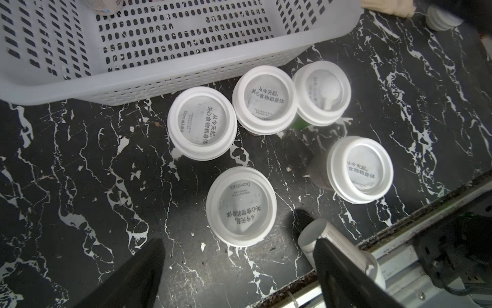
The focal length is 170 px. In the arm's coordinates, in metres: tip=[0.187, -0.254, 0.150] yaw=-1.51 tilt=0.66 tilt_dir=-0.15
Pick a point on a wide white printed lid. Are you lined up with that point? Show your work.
Wide white printed lid: pixel (202, 123)
Going straight down, the gripper lands at: (228, 220)
Offset right in the picture: about -0.028 m
Offset up in the picture: about 0.090 m
Picture right, in the arm's axes = (cos(yaw), sin(yaw)) = (cos(-1.51), sin(-1.51)) = (0.061, -0.998)
Picture up, in the arm's axes = (-sin(yaw), cos(yaw)) = (0.998, 0.061)
Move = offset right * picture right + offset up * picture up = -0.028 * (0.061, -0.998) + 0.090 * (0.998, 0.061) = (0.088, 0.033) m
New position = tip + move = (0.187, -0.254) + (0.088, 0.033) = (0.275, -0.221) m
Distance to move = sqrt(0.088^2 + 0.033^2) = 0.094 m
Lined up (within 0.02 m)? 0.094 >= 0.02, so no
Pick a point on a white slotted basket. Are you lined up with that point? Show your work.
White slotted basket: pixel (164, 47)
Going straight down, the gripper lands at: (228, 220)
Offset right in the picture: about -0.090 m
Offset up in the picture: about 0.216 m
Picture right, in the arm's axes = (cos(yaw), sin(yaw)) = (cos(-1.51), sin(-1.51)) = (0.061, -0.998)
Picture up, in the arm's axes = (-sin(yaw), cos(yaw)) = (0.998, 0.061)
Move = offset right * picture right + offset up * picture up = -0.090 * (0.061, -0.998) + 0.216 * (0.998, 0.061) = (0.210, 0.103) m
New position = tip + move = (0.187, -0.254) + (0.210, 0.103) = (0.397, -0.151) m
Distance to move = sqrt(0.210^2 + 0.103^2) = 0.234 m
Lined up (within 0.02 m)? 0.234 >= 0.02, so no
